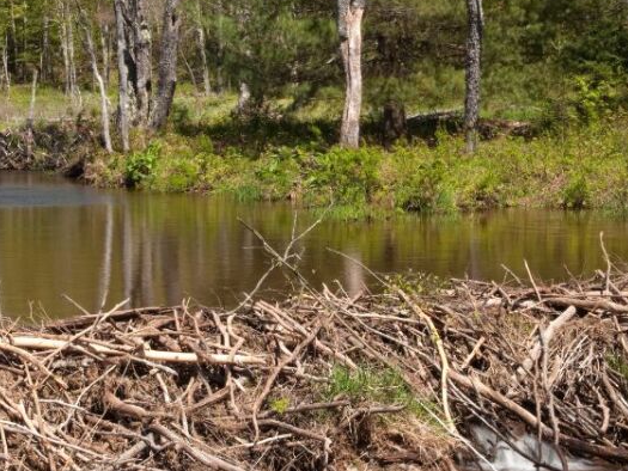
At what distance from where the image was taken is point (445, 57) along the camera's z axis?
32926 millimetres

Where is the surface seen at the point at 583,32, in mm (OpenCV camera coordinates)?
(8332, -6274, 39793)

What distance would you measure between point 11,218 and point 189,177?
6.72 m

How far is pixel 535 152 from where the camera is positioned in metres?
27.0

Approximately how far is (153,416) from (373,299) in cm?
287

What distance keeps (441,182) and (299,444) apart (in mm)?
17200

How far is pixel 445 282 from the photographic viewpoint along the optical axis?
13198 mm

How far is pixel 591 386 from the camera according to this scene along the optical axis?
9.20m

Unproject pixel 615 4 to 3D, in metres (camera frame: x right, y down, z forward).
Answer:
(9.92, -7.61, 42.29)

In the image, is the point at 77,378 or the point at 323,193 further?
the point at 323,193

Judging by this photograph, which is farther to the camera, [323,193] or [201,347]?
[323,193]

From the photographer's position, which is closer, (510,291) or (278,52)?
(510,291)

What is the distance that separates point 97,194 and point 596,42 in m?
18.1

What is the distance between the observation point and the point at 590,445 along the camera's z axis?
889 centimetres

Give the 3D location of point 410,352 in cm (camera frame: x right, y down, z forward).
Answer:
(69, 83, 913)

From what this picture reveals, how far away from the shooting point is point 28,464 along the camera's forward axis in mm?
7576

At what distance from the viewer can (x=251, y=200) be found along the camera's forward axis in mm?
27562

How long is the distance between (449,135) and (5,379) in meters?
23.0

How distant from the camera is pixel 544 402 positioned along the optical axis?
9.07 metres

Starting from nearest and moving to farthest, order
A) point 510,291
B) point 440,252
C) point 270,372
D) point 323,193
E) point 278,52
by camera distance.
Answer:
point 270,372, point 510,291, point 440,252, point 323,193, point 278,52

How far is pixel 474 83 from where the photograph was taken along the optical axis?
29205 millimetres

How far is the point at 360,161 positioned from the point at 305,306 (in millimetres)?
15780

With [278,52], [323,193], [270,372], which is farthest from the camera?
[278,52]
